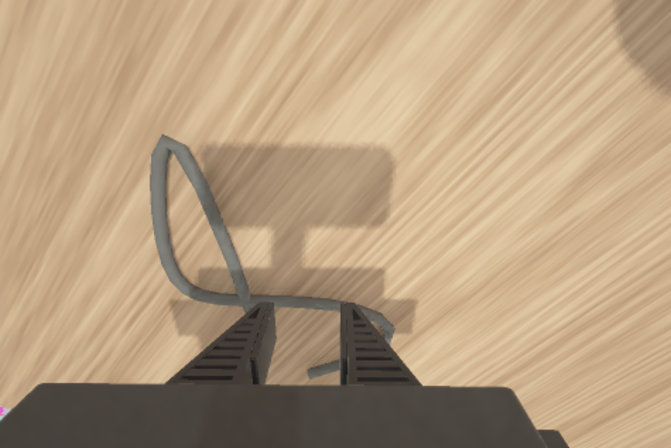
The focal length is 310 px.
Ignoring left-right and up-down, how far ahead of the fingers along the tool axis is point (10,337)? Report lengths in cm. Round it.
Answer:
approx. 3 centimeters
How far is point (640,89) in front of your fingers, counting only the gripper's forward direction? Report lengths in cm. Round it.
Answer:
approx. 4 centimeters
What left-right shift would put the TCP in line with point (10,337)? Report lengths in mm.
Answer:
left: 155 millimeters
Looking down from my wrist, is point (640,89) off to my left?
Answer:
no
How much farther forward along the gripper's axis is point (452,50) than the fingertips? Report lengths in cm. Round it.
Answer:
approx. 3 centimeters
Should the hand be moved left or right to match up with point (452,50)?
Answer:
right
